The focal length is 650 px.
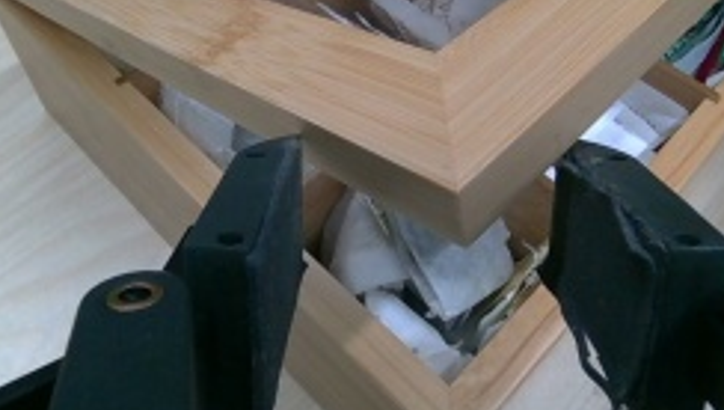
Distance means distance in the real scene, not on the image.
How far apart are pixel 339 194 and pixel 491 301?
56 mm

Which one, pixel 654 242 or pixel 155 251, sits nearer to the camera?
pixel 654 242

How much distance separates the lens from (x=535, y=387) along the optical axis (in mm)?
235

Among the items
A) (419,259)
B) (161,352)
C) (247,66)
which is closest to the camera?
(161,352)

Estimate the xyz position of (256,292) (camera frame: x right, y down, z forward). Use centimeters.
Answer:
(-1.2, 1.0, 7.6)

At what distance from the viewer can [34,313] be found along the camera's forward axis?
243 mm

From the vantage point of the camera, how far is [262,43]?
0.153 metres

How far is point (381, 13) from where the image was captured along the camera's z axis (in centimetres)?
24.5

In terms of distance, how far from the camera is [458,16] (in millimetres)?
239

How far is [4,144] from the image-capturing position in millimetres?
283

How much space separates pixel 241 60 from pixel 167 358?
0.097 m

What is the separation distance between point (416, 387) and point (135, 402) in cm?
11.0

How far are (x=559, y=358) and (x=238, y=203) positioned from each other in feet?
0.618

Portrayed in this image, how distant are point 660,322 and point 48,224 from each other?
24.7 cm

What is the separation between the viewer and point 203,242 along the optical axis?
76 millimetres

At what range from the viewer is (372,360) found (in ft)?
0.531

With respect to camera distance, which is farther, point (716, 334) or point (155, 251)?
point (155, 251)

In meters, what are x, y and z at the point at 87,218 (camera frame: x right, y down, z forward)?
(-0.111, 0.005, 0.265)

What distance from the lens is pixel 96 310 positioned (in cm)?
6.9

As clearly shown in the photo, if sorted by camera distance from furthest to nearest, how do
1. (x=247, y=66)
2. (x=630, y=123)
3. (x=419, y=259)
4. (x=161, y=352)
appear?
(x=630, y=123) → (x=419, y=259) → (x=247, y=66) → (x=161, y=352)

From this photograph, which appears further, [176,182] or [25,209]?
[25,209]

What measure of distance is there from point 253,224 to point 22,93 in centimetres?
26.7

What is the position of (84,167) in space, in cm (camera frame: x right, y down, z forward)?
(-11.9, -1.6, 27.8)
